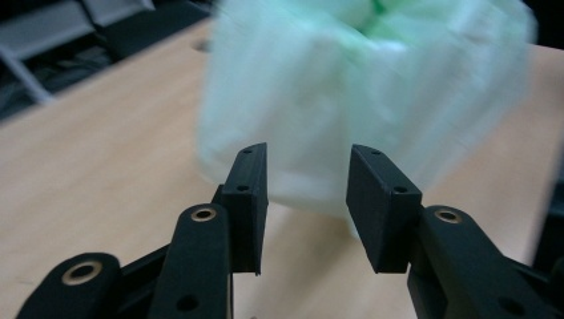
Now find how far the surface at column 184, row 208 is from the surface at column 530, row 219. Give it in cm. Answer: About 31.1 centimeters apart.
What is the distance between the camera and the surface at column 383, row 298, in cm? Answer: About 21.4 centimeters.
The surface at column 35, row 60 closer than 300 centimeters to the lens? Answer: yes
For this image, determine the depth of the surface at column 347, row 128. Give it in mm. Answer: Depth: 156 millimeters.
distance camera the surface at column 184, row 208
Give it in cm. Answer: Roughly 28.6 centimeters.
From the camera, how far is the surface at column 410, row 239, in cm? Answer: Depth: 7.6 centimeters.
